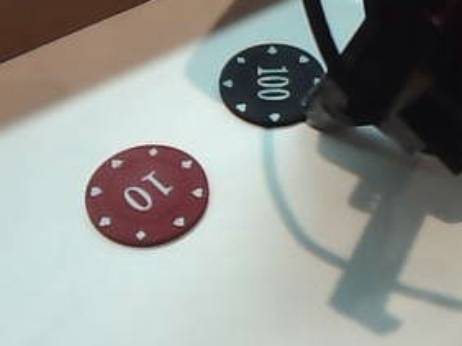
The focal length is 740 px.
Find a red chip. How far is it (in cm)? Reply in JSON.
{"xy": [148, 194], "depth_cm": 23.7}
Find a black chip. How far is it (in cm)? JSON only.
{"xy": [267, 79], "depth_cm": 26.7}
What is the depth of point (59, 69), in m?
0.267
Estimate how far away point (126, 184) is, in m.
0.239
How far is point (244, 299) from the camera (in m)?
0.220
